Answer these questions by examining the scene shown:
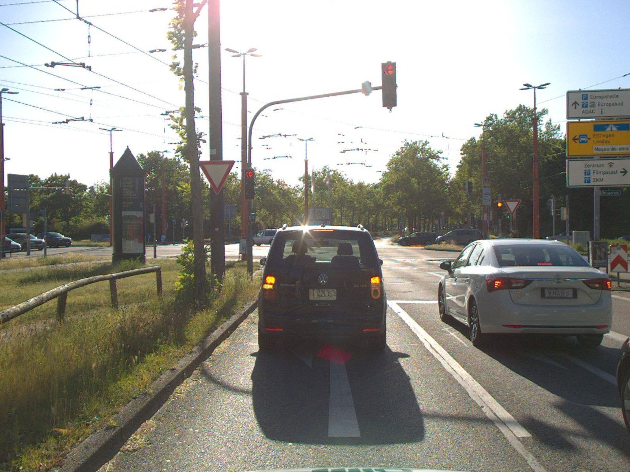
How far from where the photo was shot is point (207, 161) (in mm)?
14856

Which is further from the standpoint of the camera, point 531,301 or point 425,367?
point 531,301

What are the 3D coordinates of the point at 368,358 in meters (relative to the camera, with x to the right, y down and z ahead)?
(0.67, 1.45, 7.89)

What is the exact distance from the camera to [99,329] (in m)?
7.90

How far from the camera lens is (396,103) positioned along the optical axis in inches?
663

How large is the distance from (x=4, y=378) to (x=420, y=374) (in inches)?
164

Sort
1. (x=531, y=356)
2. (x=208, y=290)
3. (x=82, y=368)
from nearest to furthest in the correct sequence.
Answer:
(x=82, y=368) → (x=531, y=356) → (x=208, y=290)

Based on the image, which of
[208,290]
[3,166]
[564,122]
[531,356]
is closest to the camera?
[531,356]

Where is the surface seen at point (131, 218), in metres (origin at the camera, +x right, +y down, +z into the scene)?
(-8.57, -0.76, 29.95)

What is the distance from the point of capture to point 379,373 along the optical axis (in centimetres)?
741

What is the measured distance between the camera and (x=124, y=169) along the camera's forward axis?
29.8 m

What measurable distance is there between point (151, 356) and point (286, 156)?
2615 centimetres

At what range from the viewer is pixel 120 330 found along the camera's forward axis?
7572 millimetres

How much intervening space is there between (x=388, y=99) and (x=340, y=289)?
9.88 metres

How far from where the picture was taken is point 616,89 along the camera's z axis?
72.0 ft

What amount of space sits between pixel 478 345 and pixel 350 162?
2838 cm

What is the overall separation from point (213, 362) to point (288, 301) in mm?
1151

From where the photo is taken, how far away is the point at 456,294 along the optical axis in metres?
10.5

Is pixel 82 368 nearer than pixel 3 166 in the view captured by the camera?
Yes

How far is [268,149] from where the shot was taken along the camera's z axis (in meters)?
39.8

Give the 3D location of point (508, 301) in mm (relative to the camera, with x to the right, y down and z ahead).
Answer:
(2510, 805, 8192)

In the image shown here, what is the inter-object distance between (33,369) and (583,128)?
21.0 metres

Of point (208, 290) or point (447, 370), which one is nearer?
point (447, 370)
